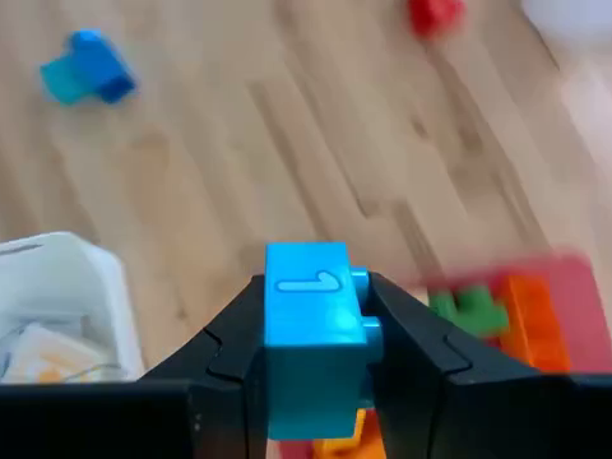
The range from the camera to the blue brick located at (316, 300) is 8.5 cm.
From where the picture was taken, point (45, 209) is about 35.1 cm away.
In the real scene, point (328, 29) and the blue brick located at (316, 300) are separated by 36.5 cm, point to point.
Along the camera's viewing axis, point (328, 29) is 38.9 cm out.
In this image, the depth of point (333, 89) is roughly 38.4 cm.
